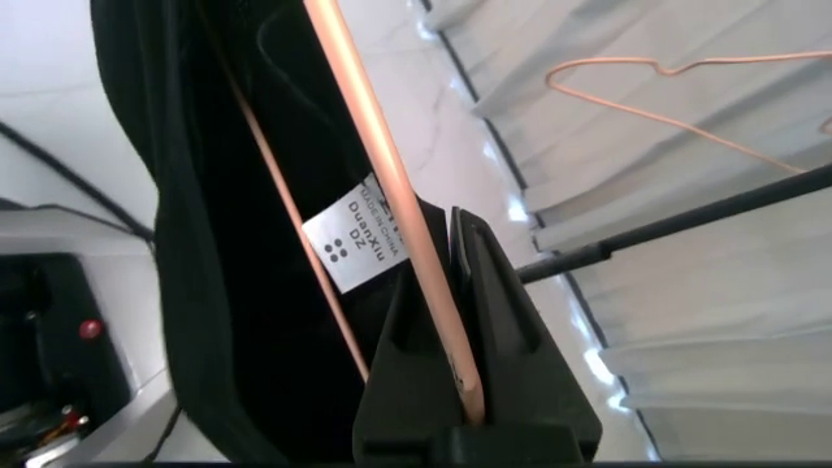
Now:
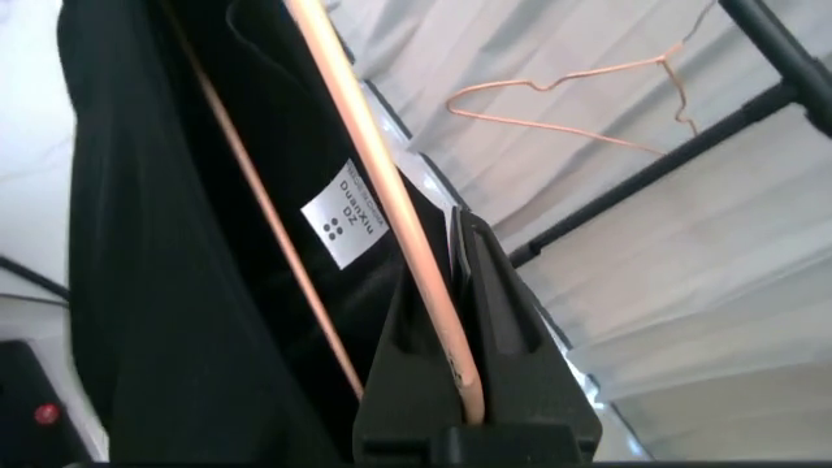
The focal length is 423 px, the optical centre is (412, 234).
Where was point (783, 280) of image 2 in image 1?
out of view
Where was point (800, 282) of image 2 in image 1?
out of view
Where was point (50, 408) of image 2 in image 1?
[92, 324]
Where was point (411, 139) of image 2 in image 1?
[477, 102]
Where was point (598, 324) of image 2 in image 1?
[642, 328]
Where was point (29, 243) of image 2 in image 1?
[89, 156]
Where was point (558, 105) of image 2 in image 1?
[649, 87]
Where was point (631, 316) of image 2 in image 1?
[680, 327]
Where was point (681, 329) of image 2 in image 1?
[735, 352]
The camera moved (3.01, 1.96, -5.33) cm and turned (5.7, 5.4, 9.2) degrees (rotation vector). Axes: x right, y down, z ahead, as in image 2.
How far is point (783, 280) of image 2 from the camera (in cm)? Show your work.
Match in image 1: out of view, so can't triangulate
Depth by eye ≈ 111.6 cm
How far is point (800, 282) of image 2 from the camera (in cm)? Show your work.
Match in image 1: out of view, so can't triangulate
Depth by eye ≈ 109.6 cm
